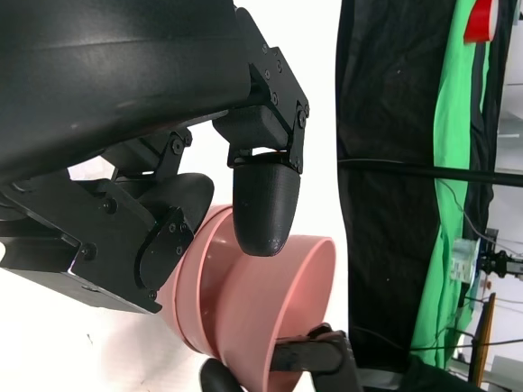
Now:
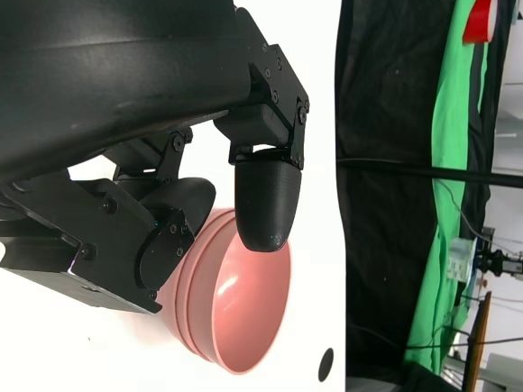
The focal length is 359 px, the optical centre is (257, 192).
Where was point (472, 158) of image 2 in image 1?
[475, 157]
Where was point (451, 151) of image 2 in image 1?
[453, 151]
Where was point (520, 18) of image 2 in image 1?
[522, 19]
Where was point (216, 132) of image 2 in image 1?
[216, 133]
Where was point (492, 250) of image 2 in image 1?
[496, 251]
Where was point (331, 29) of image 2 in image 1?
[332, 29]
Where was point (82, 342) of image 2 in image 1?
[82, 343]
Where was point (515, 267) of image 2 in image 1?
[519, 268]
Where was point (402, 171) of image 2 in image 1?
[404, 171]
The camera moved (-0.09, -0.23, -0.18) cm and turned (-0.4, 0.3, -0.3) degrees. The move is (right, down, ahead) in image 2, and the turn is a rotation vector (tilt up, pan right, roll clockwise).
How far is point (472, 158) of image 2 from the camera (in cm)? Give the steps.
In image 1: (475, 157)
Lens distortion: small
Corrected for the turn = (475, 157) rotated by (0.4, -0.3, 0.3) degrees = (473, 156)
Parallax in y = 156 - 158 = -2 px, too small to triangulate
Depth by eye ≈ 98.7 cm
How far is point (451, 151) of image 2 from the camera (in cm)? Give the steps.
In image 1: (453, 151)
Lens distortion: small
Corrected for the turn = (453, 151) rotated by (0.4, -0.3, 0.3) degrees = (451, 150)
Parallax in y = 150 - 151 = -1 px, too small to triangulate
Depth by eye ≈ 79.6 cm
